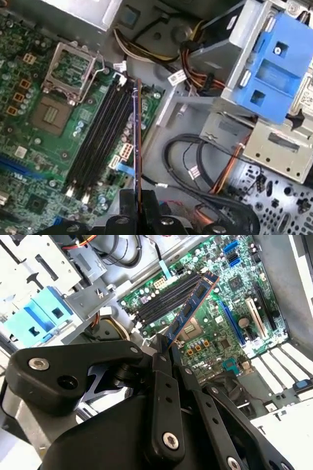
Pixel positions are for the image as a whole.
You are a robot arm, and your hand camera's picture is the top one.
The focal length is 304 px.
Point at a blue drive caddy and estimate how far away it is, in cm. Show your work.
Pixel: (277, 64)
Edge pixels: (255, 113), (297, 21)
Size in pixels = sqrt((297 - 255)**2 + (113 - 21)**2) = 101 px
Physical size ~ 8.1 cm
Depth = focal length * physical size / size in pixels = 304 * 8.1 / 101 = 24.4 cm
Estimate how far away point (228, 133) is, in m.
0.35
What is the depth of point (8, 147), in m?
0.37
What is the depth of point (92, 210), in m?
0.39
